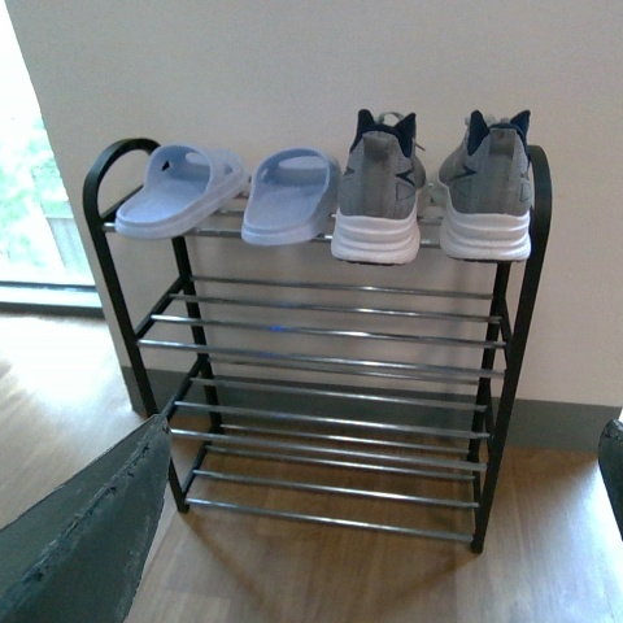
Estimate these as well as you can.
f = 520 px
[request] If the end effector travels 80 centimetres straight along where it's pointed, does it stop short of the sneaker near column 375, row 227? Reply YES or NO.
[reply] NO
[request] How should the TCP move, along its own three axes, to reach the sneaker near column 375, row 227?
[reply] right 2.2 centimetres; down 10.4 centimetres; forward 39.7 centimetres
